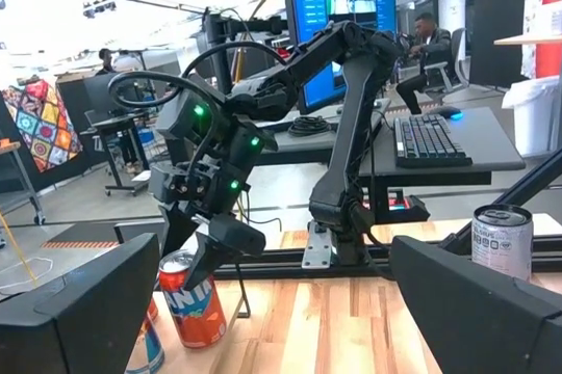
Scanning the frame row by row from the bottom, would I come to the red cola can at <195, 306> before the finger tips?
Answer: yes
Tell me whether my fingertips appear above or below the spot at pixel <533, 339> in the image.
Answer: above
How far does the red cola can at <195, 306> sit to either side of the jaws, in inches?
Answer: left by 3 inches
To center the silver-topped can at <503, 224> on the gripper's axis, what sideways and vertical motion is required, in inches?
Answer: right by 11 inches and down by 4 inches
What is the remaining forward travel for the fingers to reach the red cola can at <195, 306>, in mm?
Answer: around 247 millimeters
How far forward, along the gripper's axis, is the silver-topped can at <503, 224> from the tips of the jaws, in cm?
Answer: around 24 centimeters
